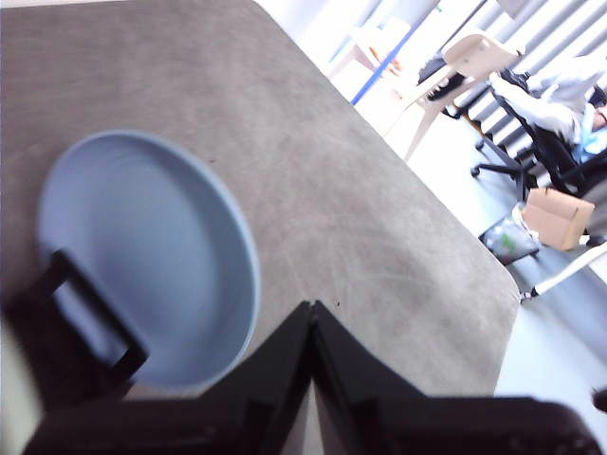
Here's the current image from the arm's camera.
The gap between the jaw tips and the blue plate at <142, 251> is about 10.2 in.
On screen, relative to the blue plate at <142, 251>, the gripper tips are lower.
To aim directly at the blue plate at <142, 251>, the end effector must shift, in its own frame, down.
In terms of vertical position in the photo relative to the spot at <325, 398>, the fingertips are further up.
